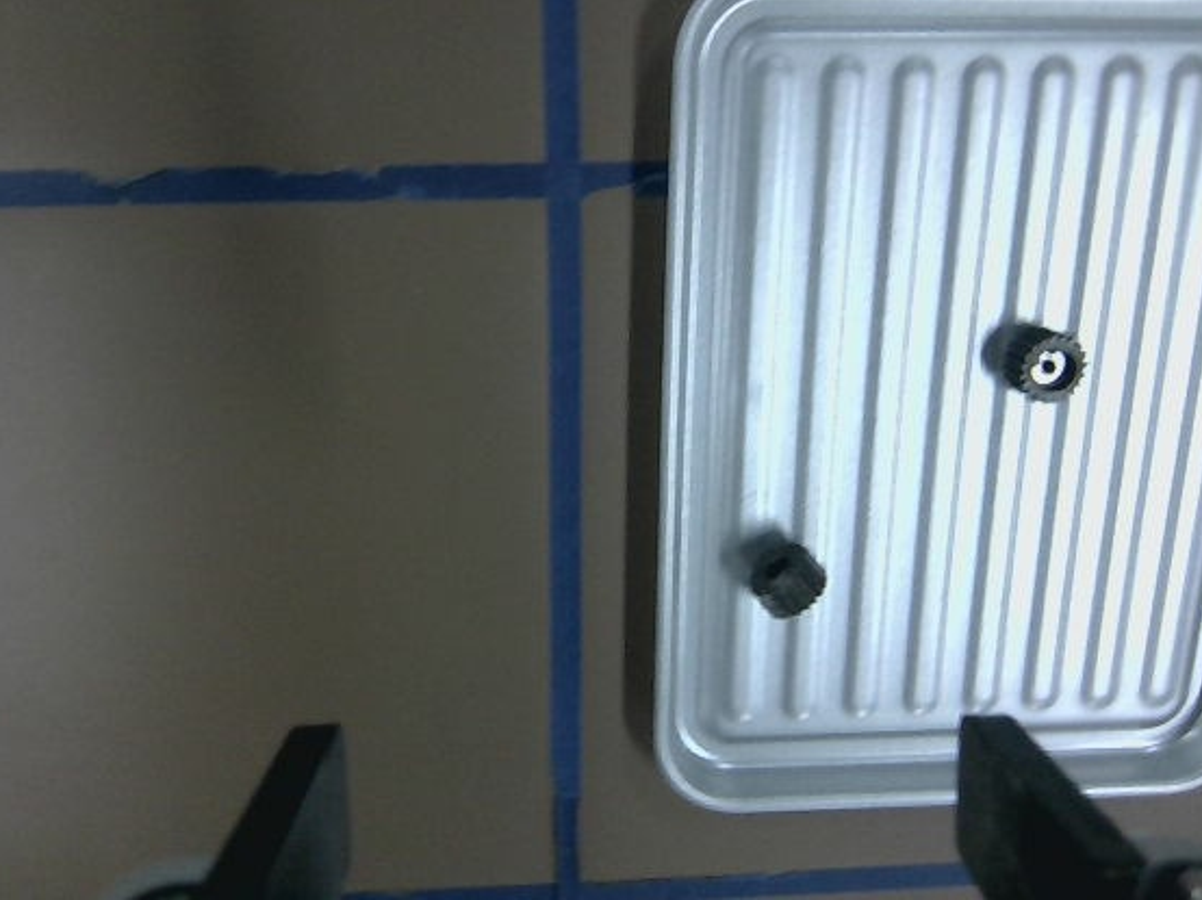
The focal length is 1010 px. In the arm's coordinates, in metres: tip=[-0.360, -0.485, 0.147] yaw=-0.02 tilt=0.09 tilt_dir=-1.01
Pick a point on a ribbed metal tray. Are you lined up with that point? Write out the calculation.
Ribbed metal tray: pixel (936, 150)
Where the gripper would land: (586, 477)
Error right in the image ≈ 0.101 m
Error up in the image ≈ 0.096 m
Image right, in the arm's axes = (cos(yaw), sin(yaw)) = (cos(-0.02), sin(-0.02)) = (1.000, -0.020)
Image up, in the arm's axes = (-sin(yaw), cos(yaw)) = (0.020, 1.000)
Move = error right * image right + error up * image up = 0.101 * (1.000, -0.020) + 0.096 * (0.020, 1.000) = (0.103, 0.094) m
Target = tip + move = (-0.360, -0.485) + (0.103, 0.094) = (-0.257, -0.391) m
Length of the move = sqrt(0.103^2 + 0.094^2) = 0.139 m
Lined up (within 0.02 m)? 0.139 >= 0.02, so no
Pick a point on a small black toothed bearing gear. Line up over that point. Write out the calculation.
Small black toothed bearing gear: pixel (1046, 363)
Where the gripper would land: (586, 477)
Error right in the image ≈ 0.138 m
Error up in the image ≈ 0.034 m
Image right, in the arm's axes = (cos(yaw), sin(yaw)) = (cos(-0.02), sin(-0.02)) = (1.000, -0.020)
Image up, in the arm's axes = (-sin(yaw), cos(yaw)) = (0.020, 1.000)
Move = error right * image right + error up * image up = 0.138 * (1.000, -0.020) + 0.034 * (0.020, 1.000) = (0.139, 0.031) m
Target = tip + move = (-0.360, -0.485) + (0.139, 0.031) = (-0.221, -0.454) m
Length of the move = sqrt(0.139^2 + 0.031^2) = 0.142 m
Lined up before the move (within 0.02 m)? 0.142 >= 0.02, so no
